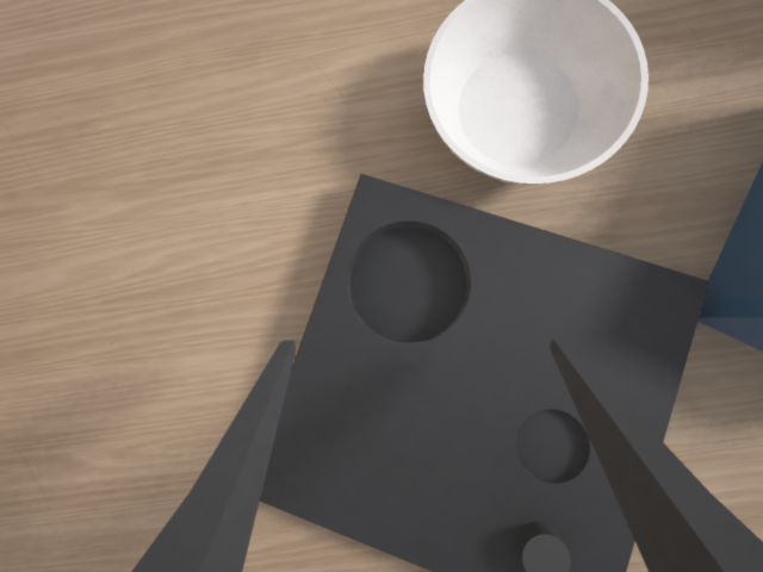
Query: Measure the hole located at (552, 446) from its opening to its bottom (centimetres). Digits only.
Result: 0.3
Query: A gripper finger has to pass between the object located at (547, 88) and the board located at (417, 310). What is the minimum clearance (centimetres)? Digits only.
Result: 1.3
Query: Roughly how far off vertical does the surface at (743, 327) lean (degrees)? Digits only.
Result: 0
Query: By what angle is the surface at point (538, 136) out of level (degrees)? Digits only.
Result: 0
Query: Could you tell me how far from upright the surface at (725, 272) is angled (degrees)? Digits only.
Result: 0
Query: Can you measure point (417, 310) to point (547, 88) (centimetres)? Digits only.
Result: 10.8
